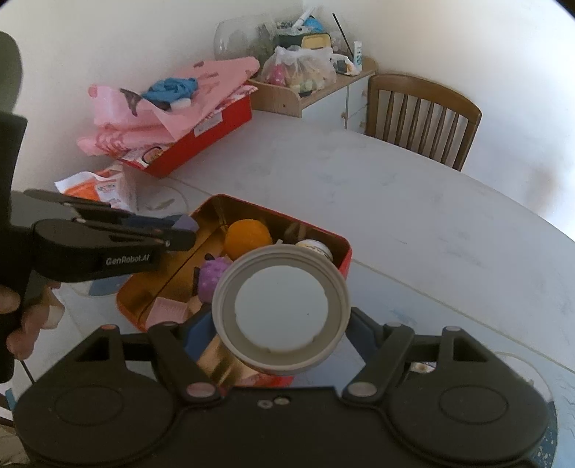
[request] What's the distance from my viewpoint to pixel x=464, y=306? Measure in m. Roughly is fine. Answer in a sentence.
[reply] The camera sees pixel x=464, y=306 at a depth of 0.27 m.
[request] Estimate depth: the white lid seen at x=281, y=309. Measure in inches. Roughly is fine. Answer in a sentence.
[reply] The white lid seen at x=281, y=309 sits 5 in from the camera.
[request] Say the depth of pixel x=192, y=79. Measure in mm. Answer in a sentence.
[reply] Along the camera's viewing axis, pixel x=192, y=79 is 484 mm out.
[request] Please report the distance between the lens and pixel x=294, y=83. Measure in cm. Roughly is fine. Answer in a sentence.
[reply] Pixel x=294, y=83 has a depth from the camera of 63 cm.
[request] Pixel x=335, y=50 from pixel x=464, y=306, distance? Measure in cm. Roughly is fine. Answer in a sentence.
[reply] A string stretched from pixel x=335, y=50 to pixel x=464, y=306 would measure 97 cm.
